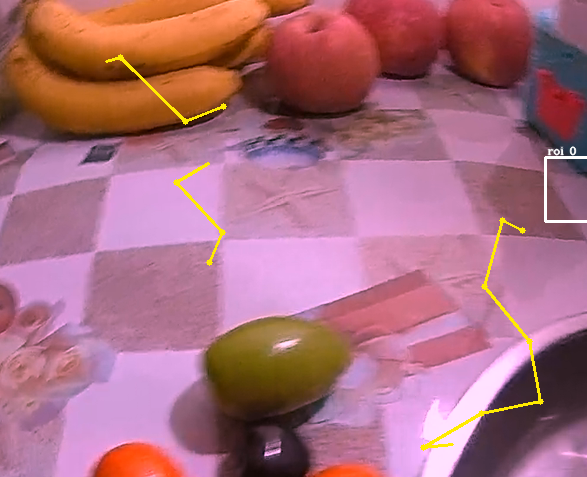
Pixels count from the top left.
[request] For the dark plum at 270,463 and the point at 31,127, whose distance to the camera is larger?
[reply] the point at 31,127
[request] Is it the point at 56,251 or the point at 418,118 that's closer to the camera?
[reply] the point at 56,251
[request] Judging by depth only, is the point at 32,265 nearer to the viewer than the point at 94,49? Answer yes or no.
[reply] yes
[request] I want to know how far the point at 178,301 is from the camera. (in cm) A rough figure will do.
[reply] approximately 24 cm
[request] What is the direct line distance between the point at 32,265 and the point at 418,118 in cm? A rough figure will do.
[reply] approximately 26 cm
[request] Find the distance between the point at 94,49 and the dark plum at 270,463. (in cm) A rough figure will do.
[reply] approximately 28 cm
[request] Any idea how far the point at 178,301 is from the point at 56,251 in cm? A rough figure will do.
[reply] approximately 8 cm
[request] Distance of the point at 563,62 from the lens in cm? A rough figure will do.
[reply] approximately 29 cm
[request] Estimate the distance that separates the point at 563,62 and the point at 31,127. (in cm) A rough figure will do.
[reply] approximately 37 cm
